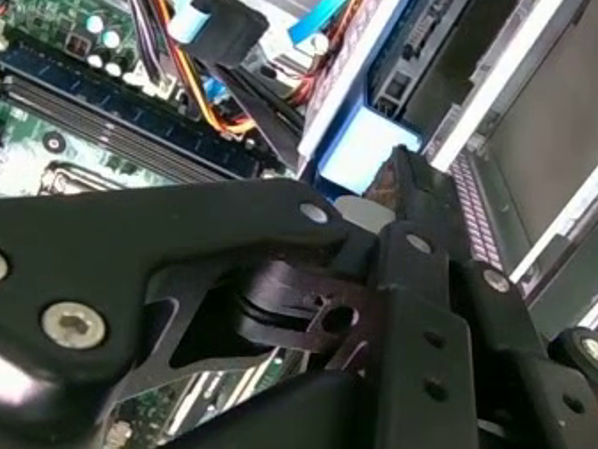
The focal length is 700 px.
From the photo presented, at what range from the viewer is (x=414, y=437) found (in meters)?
0.073

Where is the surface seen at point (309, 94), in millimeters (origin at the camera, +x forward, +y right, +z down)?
(297, 5, -54)

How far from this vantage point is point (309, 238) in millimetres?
110

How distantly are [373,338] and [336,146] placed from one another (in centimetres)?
13.5

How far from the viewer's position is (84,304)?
0.250ft

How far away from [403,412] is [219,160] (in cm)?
28.7

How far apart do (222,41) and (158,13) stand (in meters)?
0.147

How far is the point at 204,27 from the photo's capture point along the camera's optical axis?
0.478 ft

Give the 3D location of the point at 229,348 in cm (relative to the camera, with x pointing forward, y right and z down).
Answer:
(10.9, -1.0, 1.9)

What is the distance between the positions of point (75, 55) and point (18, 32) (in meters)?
0.031

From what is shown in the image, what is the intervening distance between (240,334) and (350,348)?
0.063ft

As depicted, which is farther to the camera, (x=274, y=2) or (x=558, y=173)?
(x=274, y=2)

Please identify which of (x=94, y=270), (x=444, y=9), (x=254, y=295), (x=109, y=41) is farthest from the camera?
(x=109, y=41)

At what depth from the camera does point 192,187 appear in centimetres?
10.5

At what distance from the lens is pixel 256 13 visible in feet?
0.498

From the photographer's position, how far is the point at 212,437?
7.3cm

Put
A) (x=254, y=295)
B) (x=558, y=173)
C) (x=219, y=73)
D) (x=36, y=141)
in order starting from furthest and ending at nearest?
(x=36, y=141)
(x=219, y=73)
(x=558, y=173)
(x=254, y=295)

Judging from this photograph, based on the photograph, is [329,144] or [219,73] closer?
[329,144]

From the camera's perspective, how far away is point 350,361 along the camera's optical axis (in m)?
0.097

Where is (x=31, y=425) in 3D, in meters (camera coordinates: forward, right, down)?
(0.070, -0.026, 0.020)

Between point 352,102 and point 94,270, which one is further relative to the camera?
point 352,102

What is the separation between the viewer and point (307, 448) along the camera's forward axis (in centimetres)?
7.6

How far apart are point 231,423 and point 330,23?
233 mm
